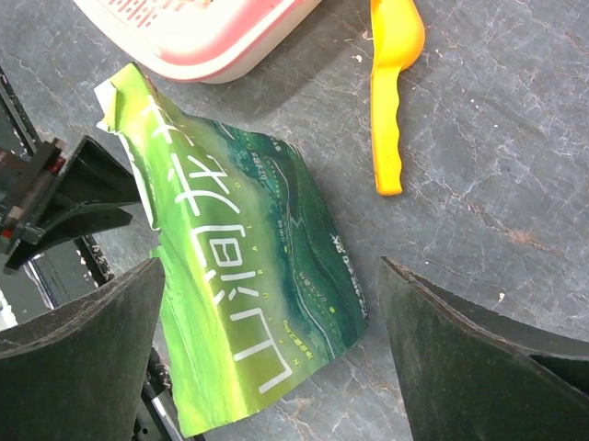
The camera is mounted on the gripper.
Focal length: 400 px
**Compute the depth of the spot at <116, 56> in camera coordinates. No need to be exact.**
46 cm.

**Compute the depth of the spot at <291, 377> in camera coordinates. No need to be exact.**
21 cm.

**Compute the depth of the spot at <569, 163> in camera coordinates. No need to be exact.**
37 cm.

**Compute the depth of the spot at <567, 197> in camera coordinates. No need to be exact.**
37 cm.

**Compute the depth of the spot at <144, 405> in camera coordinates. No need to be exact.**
42 cm.

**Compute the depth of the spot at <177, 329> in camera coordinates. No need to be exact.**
26 cm.

